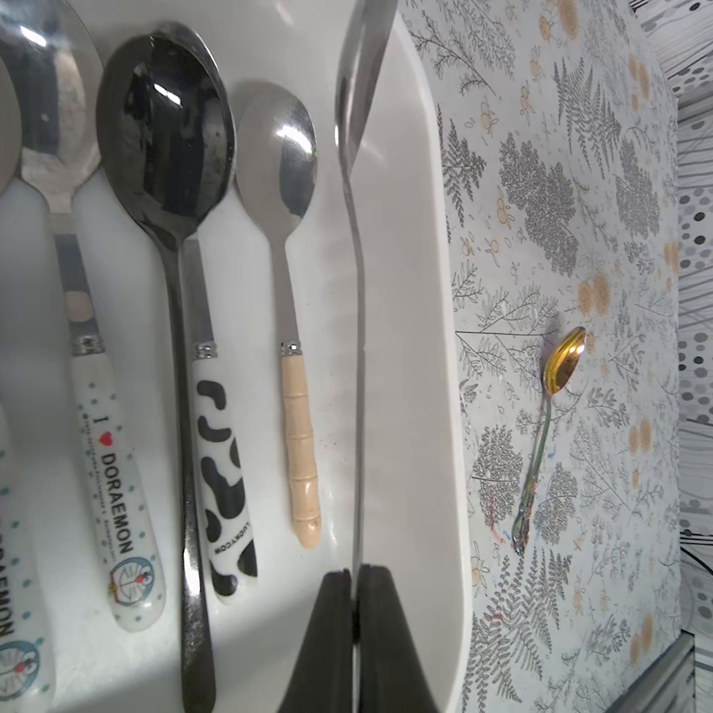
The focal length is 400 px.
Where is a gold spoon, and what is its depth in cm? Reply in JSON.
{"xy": [560, 367], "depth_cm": 30.1}
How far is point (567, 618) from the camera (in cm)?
32.9
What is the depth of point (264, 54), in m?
0.164
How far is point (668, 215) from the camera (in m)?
0.533
